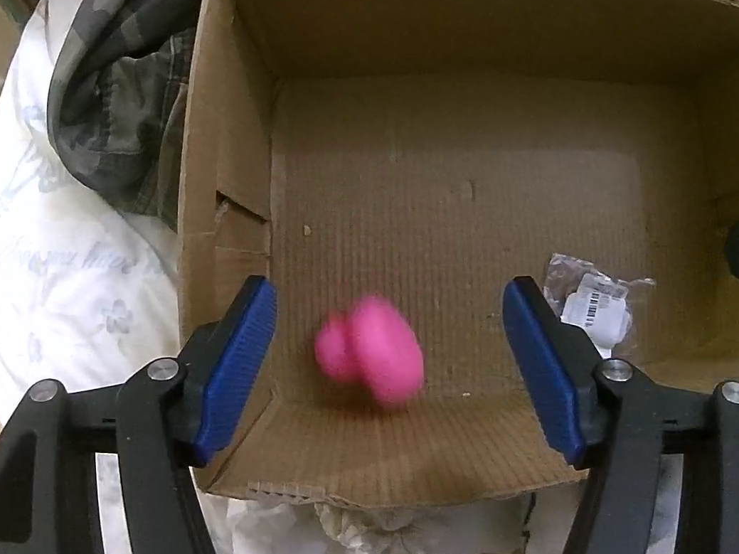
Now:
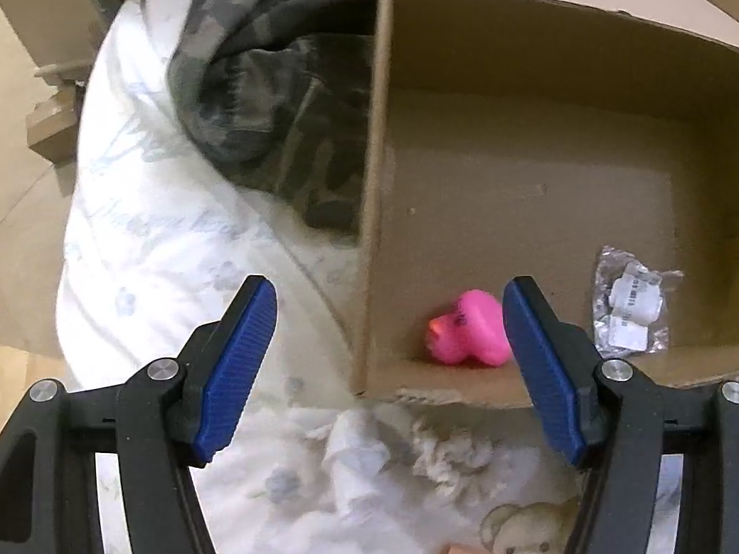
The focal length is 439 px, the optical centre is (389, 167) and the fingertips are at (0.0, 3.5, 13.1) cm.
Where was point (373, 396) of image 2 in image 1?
[229, 484]
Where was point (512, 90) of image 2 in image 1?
[426, 68]
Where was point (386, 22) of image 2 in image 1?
[212, 8]
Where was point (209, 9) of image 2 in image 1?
[76, 19]
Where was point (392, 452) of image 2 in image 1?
[297, 515]
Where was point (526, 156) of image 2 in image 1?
[448, 147]
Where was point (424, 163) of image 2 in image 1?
[320, 169]
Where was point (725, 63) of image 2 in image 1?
[702, 13]
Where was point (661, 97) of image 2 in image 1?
[621, 61]
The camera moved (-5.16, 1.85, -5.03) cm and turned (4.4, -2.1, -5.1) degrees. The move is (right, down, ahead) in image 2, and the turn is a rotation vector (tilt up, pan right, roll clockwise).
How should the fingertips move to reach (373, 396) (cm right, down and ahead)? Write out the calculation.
Match in image 1: (229, 484)
Lens distortion: too large to triangulate
Estimated depth ≈ 14.5 cm
Right of the camera ≈ -0.6 cm
Down from the camera ≈ 8.4 cm
Offset = (right, down, depth) − fingertips = (-0.6, 8.4, 14.5) − (0.0, 3.5, 13.1) = (-0.6, 4.9, 1.4) cm
Between the fingers? no
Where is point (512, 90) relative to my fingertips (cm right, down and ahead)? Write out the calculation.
Match in image 1: (426, 68)
Lens distortion: too large to triangulate
Estimated depth ≈ 29.0 cm
Right of the camera ≈ 8.4 cm
Down from the camera ≈ -5.3 cm
Offset = (right, down, depth) − fingertips = (8.4, -5.3, 29.0) − (0.0, 3.5, 13.1) = (8.4, -8.8, 15.9) cm
Between the fingers? no
